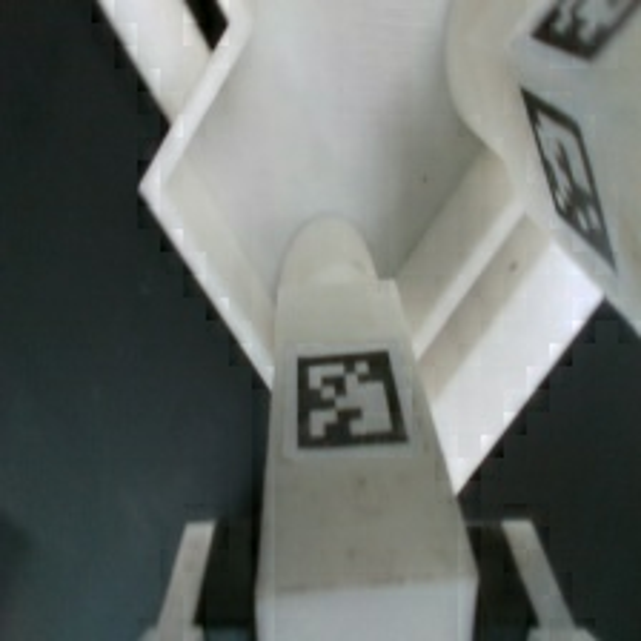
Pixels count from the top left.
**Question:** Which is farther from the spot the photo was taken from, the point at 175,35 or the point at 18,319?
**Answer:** the point at 18,319

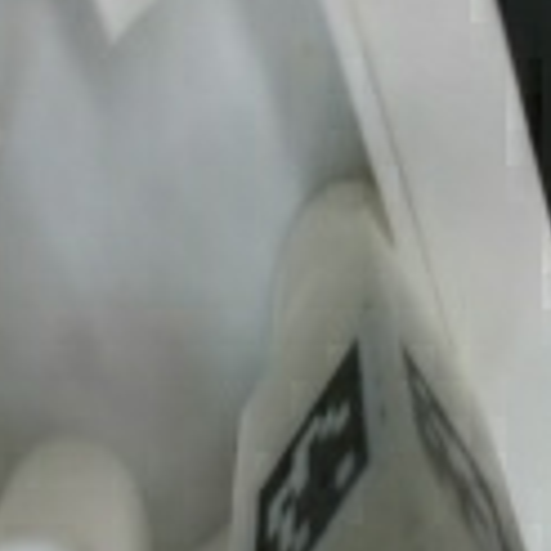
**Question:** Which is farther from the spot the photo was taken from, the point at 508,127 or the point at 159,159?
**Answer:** the point at 159,159

